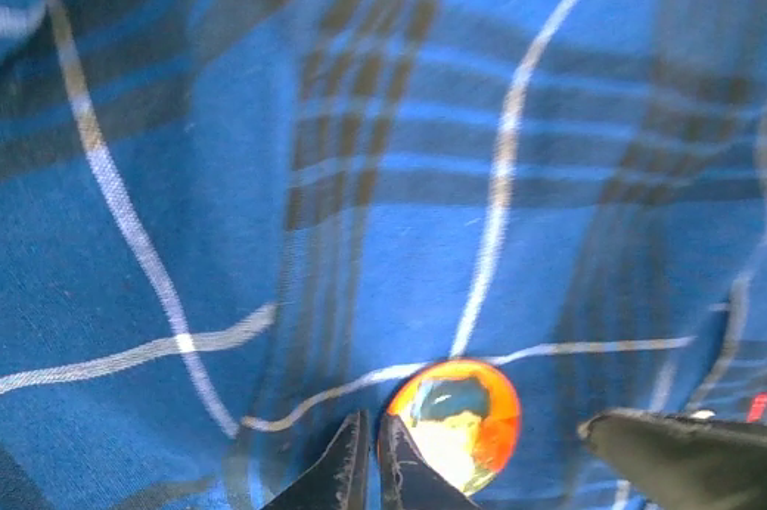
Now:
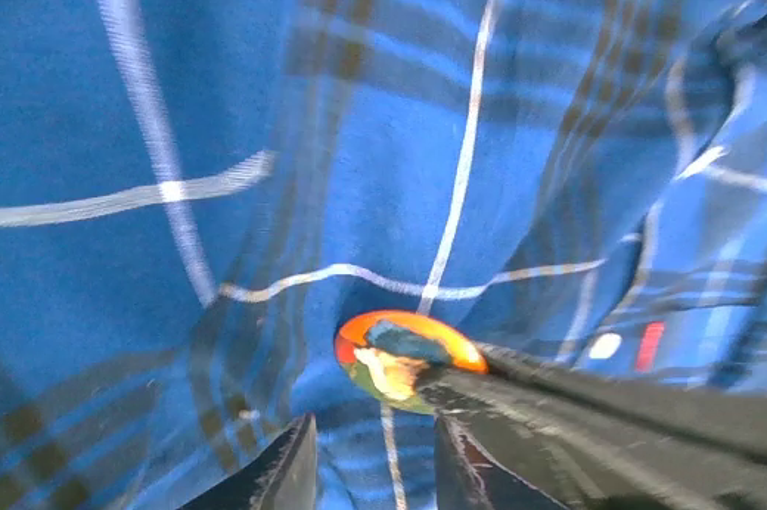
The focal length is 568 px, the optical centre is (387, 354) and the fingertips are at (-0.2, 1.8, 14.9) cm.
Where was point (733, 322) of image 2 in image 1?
out of view
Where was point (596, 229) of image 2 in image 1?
[666, 302]
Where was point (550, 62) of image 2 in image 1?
[587, 140]
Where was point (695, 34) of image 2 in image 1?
out of view
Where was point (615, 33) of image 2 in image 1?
[668, 102]
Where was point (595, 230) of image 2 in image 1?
[664, 304]
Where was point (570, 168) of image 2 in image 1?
[620, 239]
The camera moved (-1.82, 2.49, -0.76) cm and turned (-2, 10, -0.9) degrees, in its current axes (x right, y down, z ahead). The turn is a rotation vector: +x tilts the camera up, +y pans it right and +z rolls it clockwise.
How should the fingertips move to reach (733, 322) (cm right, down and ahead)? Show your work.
In image 1: out of view, so can't triangulate
Depth by eye: about 32.6 cm
Right of the camera: about 20.0 cm
Down from the camera: about -1.9 cm
Offset = (right, down, depth) - fingertips = (20.0, -1.9, 32.6) - (-0.2, 1.8, 14.9) = (20.2, -3.7, 17.7) cm
Is that point where the fingertips would close? no
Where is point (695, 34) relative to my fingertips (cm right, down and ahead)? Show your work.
In image 1: out of view, so can't triangulate
Depth by eye: about 17.8 cm
Right of the camera = (x - centre x) * depth / focal length = (695 - 387) * 17.8 / 568 = 9.7 cm
Down from the camera = (y - centre y) * depth / focal length = (34 - 354) * 17.8 / 568 = -10.0 cm
Offset = (right, down, depth) - fingertips = (9.7, -10.0, 17.8) - (-0.2, 1.8, 14.9) = (9.9, -11.8, 2.9) cm
Is that point where the fingertips would close? no
